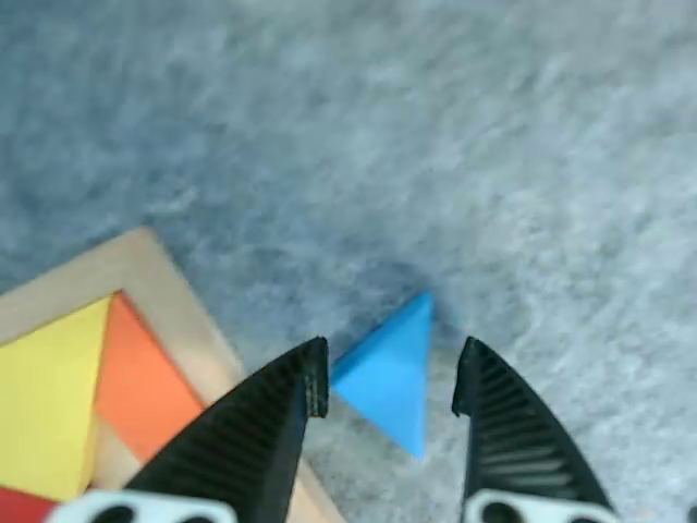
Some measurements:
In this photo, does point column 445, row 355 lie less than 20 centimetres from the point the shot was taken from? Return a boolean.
True
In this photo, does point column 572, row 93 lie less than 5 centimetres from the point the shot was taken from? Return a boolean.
False
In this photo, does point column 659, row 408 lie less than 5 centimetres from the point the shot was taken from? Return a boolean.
False
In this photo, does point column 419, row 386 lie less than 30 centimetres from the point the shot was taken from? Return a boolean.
True
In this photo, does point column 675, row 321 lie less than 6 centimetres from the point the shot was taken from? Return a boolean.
False
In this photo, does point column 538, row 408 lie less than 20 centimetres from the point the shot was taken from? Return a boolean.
True
